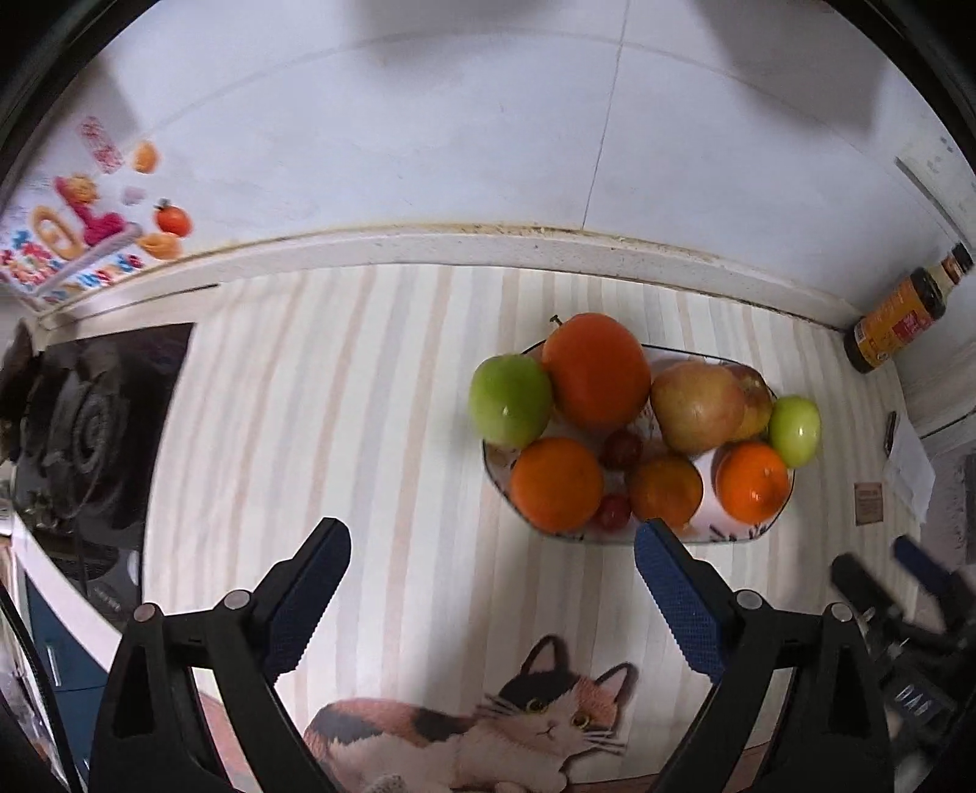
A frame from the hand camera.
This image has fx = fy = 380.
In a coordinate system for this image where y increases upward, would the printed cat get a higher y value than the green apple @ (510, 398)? no
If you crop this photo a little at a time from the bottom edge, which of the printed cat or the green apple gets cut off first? the printed cat
